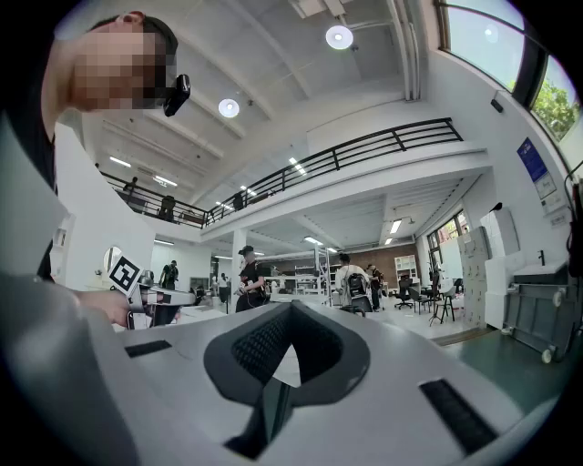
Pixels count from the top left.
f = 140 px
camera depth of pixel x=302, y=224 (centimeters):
348.0
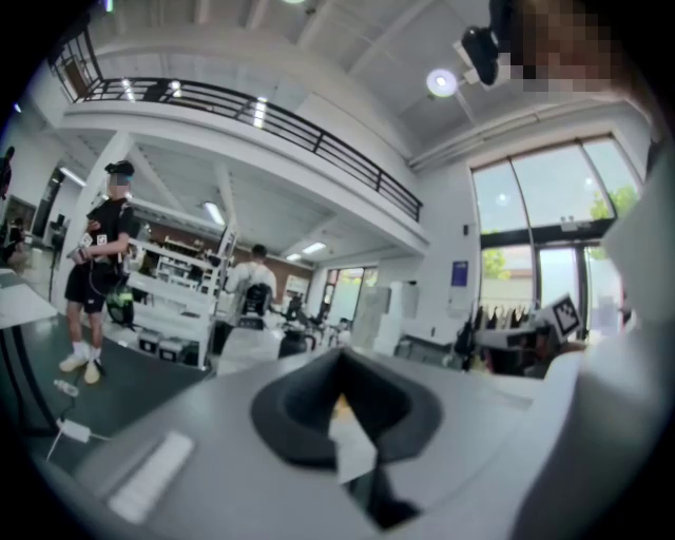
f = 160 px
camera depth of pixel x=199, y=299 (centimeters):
136.2
